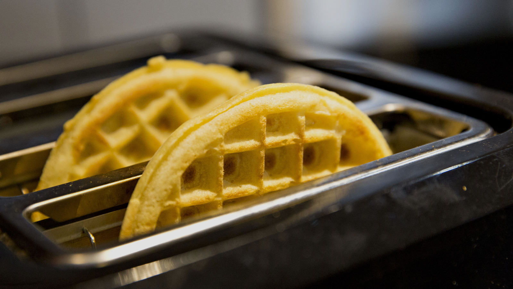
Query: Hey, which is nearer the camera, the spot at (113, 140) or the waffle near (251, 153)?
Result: the waffle near (251, 153)
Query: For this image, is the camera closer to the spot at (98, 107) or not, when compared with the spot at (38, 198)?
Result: nope
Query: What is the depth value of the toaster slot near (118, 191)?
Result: 238mm
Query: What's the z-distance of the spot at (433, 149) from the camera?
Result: 243mm
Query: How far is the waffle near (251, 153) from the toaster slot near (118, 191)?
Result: 47mm
